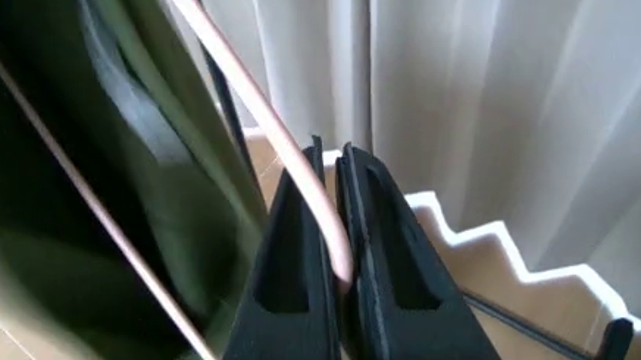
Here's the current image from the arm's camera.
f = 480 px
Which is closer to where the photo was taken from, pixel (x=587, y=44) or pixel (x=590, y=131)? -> Pixel (x=587, y=44)
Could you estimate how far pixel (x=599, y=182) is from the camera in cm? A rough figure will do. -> 81 cm
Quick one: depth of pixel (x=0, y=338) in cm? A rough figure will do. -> 104 cm
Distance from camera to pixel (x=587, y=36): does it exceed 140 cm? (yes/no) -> No
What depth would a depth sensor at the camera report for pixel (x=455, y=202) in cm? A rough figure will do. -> 103 cm
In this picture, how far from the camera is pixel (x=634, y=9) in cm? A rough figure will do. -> 57 cm
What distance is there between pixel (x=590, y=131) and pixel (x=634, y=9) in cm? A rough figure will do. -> 22 cm
